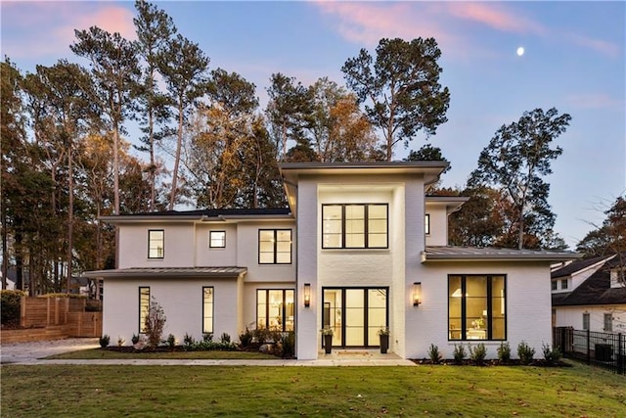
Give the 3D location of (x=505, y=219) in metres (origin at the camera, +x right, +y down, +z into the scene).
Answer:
(15.20, 0.85, 34.59)

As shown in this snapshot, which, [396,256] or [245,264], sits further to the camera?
[245,264]

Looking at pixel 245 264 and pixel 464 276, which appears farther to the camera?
pixel 245 264

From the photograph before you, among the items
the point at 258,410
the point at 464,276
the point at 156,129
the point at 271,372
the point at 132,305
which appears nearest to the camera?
the point at 258,410

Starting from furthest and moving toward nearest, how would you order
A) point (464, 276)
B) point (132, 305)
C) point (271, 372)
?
point (132, 305) > point (464, 276) > point (271, 372)

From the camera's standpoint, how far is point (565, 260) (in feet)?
40.6

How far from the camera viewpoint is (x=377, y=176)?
13.1m

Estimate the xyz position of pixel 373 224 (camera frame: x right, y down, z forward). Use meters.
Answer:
(1.96, 0.51, 14.28)

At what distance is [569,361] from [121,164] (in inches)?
1129

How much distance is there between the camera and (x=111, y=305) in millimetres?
16516

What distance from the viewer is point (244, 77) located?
31141mm

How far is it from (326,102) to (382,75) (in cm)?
501

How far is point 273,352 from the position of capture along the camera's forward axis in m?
13.7

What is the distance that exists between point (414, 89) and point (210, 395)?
24.9 meters

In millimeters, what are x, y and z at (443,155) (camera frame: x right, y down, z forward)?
(9250, -3811, 30984)

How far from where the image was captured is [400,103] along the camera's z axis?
28359mm

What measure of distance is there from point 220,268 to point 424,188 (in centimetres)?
925

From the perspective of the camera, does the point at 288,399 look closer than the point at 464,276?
Yes

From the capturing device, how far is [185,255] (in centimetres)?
1903

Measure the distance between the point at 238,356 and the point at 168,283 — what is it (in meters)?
4.85

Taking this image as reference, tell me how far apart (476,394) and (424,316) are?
166 inches

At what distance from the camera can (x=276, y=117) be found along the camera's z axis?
32000mm

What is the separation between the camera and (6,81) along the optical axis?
25797mm
